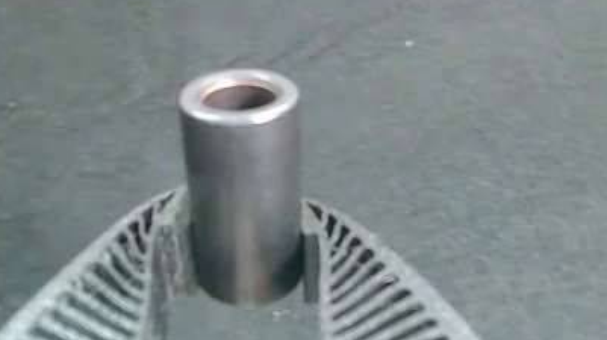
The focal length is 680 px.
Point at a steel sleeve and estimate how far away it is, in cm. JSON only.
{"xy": [239, 174], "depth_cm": 11.0}
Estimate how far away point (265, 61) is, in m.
0.228
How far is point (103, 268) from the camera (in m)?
0.104
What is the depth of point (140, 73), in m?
0.220
